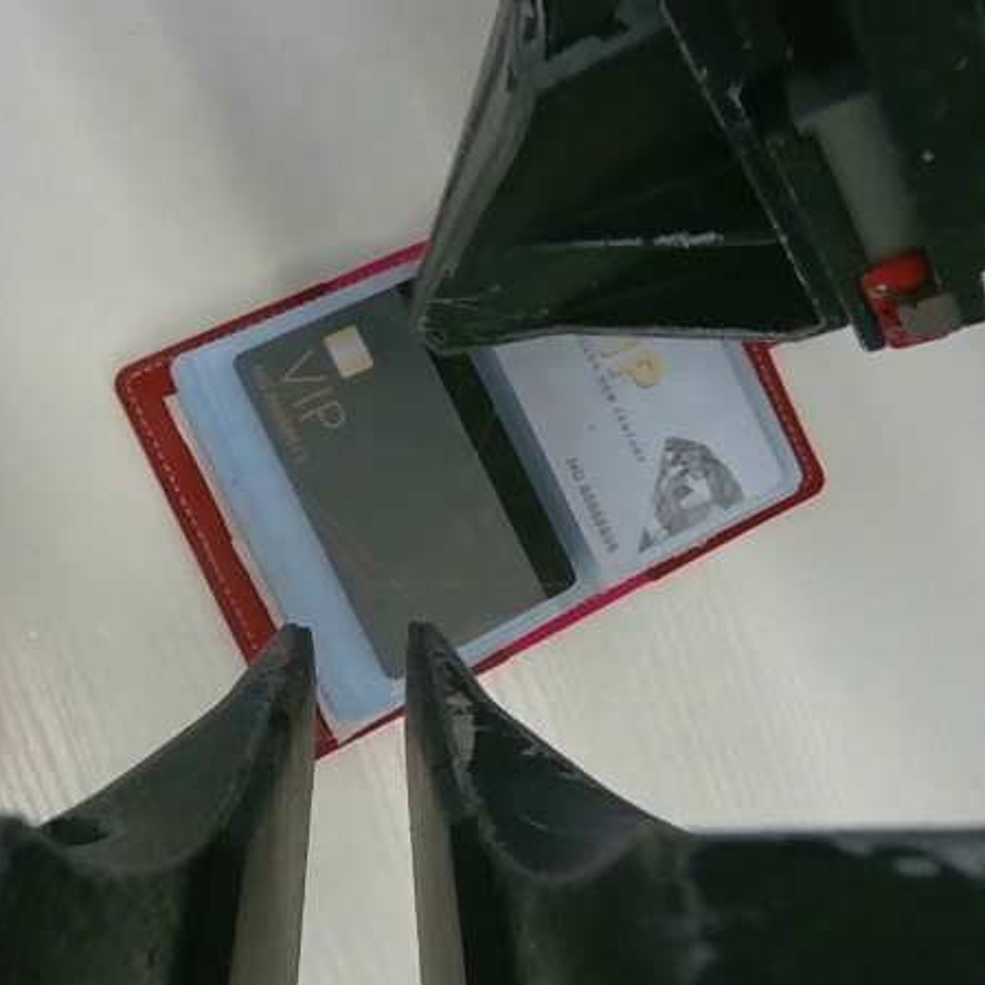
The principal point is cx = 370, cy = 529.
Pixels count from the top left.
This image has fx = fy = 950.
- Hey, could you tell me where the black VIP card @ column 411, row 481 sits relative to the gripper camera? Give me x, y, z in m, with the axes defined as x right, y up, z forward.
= (0.010, 0.012, 0.229)
